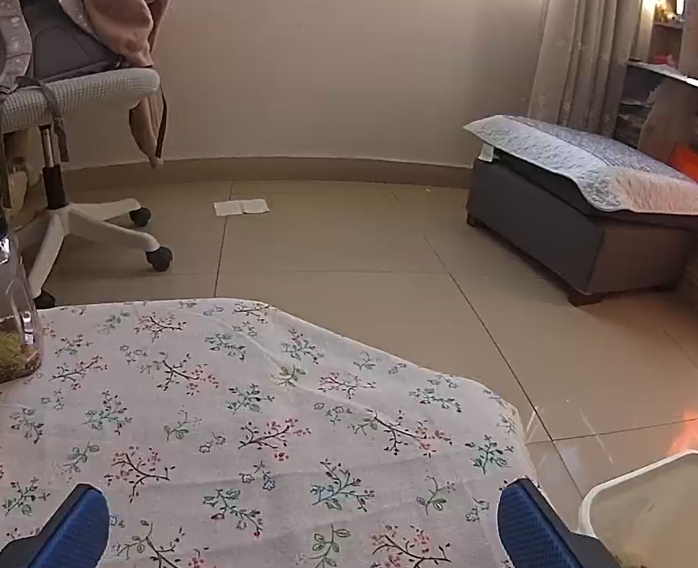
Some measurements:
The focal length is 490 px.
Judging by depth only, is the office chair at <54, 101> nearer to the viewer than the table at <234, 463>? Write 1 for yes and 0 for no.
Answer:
0
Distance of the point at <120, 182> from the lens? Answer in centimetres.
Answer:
It's 168.9 centimetres away.
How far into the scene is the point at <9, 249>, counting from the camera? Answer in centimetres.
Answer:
It's about 38.0 centimetres away.
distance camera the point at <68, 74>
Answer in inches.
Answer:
I'd say 33.0 inches.
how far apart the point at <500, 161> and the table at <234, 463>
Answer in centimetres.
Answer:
Just about 129.5 centimetres.
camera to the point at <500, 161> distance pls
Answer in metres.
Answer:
It's 1.402 metres away.
